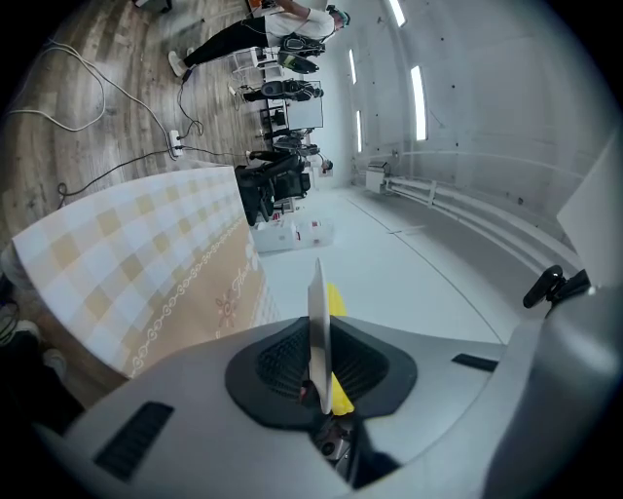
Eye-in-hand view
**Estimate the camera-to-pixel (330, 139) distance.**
403.6cm

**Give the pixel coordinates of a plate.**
(318, 321)

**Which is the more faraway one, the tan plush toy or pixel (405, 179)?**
not visible

